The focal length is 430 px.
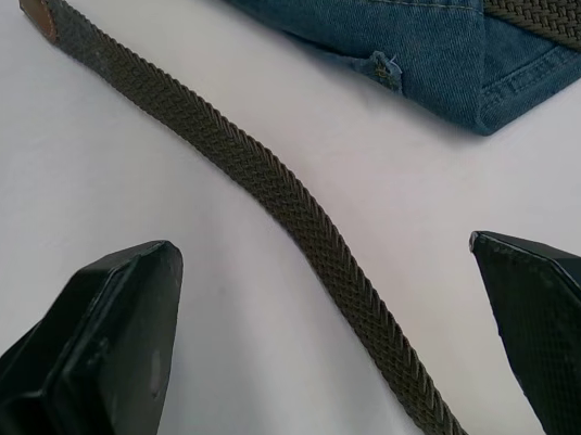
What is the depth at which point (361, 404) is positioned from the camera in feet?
0.49

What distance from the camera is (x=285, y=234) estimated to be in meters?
0.17

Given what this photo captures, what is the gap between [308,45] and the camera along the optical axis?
197 mm

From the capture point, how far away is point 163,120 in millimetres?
179

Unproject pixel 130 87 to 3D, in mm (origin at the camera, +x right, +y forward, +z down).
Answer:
(-67, 178, -55)

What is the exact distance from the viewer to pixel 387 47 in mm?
175

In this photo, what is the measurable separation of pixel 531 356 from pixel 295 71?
0.15m

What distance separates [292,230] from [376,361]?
0.06 metres

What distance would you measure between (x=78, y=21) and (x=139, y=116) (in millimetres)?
48

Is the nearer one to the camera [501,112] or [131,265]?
[131,265]

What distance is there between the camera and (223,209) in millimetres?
177

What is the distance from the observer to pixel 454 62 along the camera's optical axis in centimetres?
16.9

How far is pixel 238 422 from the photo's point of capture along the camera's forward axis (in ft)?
0.49

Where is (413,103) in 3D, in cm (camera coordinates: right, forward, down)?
(5.6, 19.0, -5.2)

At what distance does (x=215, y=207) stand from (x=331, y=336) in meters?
0.07

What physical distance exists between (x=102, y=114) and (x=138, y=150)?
0.02 m

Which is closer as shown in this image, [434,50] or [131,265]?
[131,265]

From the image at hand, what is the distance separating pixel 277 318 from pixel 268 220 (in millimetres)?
40

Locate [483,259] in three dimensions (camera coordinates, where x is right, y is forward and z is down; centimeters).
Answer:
(4.4, 9.4, 1.0)

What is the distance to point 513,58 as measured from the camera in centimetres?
18.8
